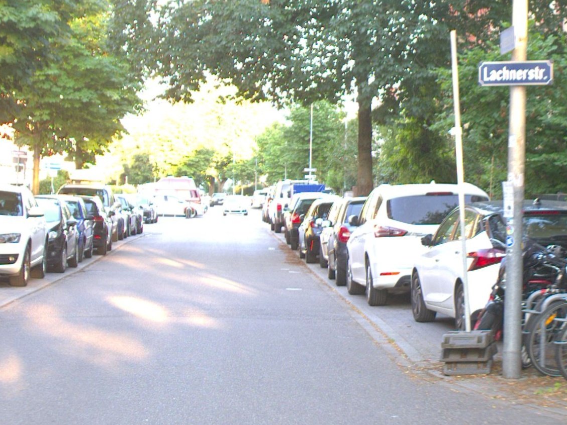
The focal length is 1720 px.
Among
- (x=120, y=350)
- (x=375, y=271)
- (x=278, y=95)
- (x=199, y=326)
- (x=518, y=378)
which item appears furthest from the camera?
(x=278, y=95)

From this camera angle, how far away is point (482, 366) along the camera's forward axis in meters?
14.9

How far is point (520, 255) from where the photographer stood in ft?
47.9

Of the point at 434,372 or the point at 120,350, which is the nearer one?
the point at 434,372

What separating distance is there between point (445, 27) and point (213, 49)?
17.8 feet

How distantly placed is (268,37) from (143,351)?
2331 cm

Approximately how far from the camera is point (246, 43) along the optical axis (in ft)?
127

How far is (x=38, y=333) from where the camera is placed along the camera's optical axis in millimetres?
18492

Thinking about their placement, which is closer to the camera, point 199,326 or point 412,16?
point 199,326

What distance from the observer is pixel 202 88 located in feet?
130

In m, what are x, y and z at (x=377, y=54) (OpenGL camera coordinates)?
(2.14, 3.57, -39.23)

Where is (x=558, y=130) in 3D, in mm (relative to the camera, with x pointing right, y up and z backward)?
(5238, 1554, -32762)

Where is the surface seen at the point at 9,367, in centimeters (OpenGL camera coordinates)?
(-244, -137, -1532)

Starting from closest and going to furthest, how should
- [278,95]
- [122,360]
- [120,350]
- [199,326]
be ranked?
[122,360]
[120,350]
[199,326]
[278,95]

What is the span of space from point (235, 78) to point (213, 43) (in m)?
0.94

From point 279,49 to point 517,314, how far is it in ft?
80.9

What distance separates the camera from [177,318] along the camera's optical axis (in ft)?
67.7

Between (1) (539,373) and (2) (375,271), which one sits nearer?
(1) (539,373)

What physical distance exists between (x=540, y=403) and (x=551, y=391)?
54 centimetres

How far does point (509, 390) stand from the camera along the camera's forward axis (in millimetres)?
14038

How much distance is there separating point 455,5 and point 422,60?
1.65 m

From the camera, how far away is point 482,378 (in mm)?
14826

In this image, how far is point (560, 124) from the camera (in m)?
32.8
